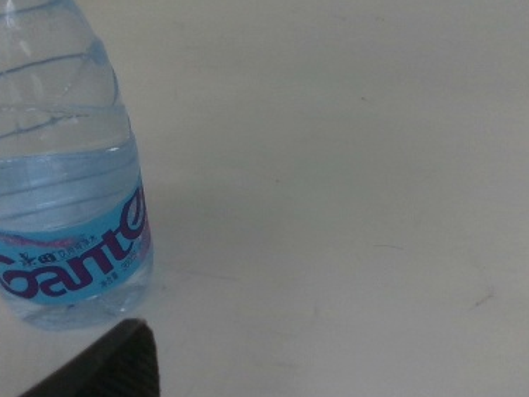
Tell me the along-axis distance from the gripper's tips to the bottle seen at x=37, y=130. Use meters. Approx. 0.101 m.
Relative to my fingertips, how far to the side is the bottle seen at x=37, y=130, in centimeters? My estimate is 9.8 cm to the left.
